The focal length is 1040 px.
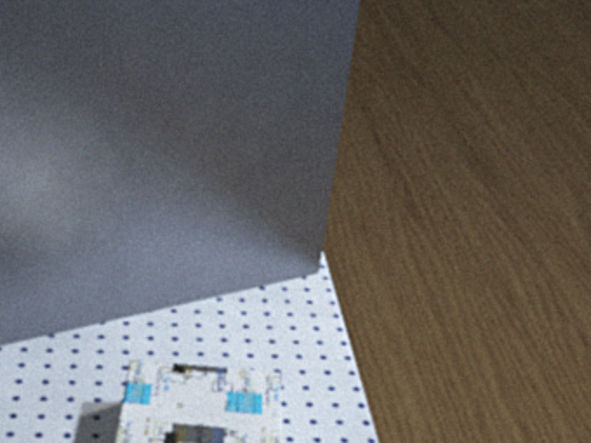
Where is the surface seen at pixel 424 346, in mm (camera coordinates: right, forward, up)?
(236, 1921, -229)

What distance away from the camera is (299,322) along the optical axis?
0.585m

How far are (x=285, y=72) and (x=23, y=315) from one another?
0.614 ft

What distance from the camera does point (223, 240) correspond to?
0.580m

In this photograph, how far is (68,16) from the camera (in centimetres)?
46.7

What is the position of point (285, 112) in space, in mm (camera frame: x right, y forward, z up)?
(-5, 560, 59)

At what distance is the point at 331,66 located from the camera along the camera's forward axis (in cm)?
56.2

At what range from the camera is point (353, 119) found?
2.813m

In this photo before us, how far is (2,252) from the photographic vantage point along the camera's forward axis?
19.94 inches

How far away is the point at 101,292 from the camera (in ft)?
1.809

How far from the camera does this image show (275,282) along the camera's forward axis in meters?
0.617

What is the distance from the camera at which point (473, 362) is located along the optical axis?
1896 millimetres

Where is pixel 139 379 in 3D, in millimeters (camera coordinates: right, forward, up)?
(-73, 482, -74)
